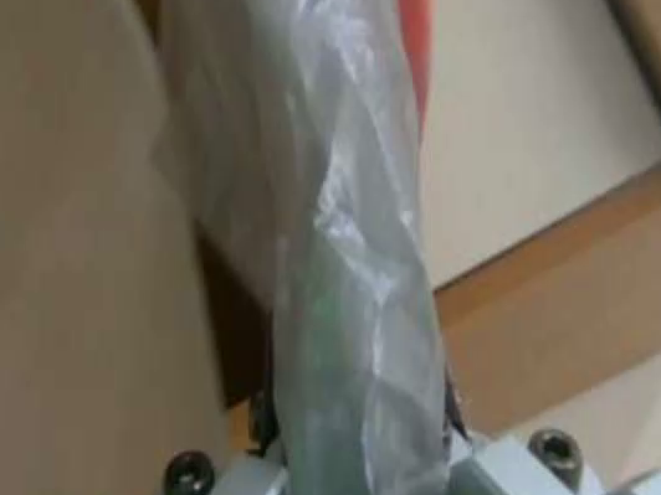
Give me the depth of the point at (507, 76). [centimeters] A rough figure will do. Approx. 28 centimeters
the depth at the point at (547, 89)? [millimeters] Approx. 274 millimeters
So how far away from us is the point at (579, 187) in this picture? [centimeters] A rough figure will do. Approx. 26 centimeters
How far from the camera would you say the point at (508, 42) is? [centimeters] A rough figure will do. Approx. 29 centimeters
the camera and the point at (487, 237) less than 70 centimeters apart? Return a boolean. True
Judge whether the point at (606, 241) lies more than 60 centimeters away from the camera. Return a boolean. False
